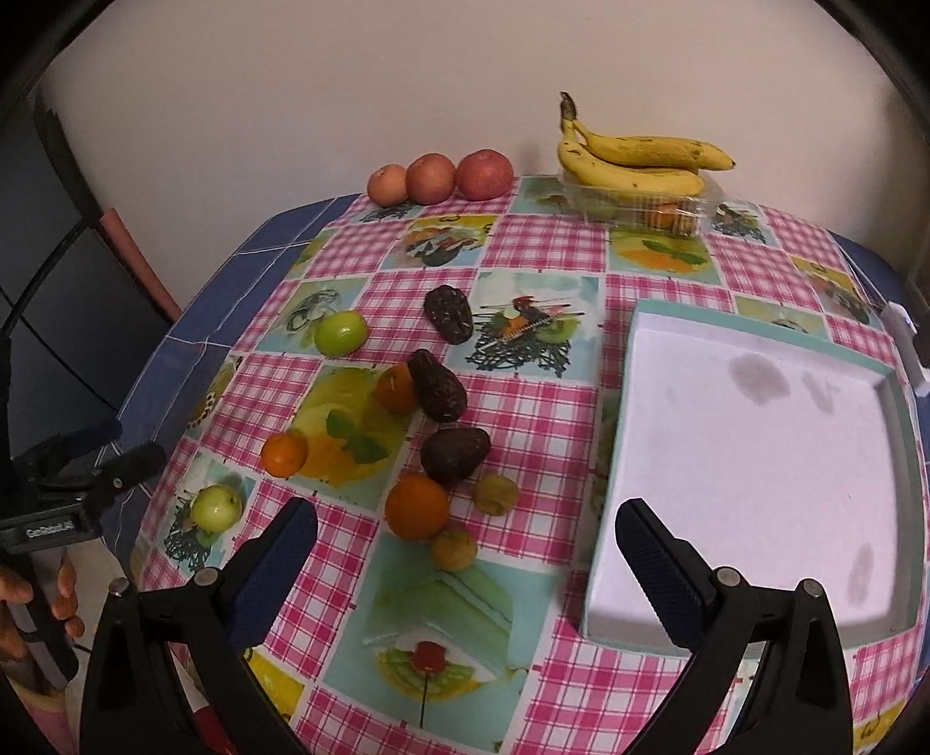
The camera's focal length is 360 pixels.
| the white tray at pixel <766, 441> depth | 177 mm |
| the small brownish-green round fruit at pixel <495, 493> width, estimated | 25 mm |
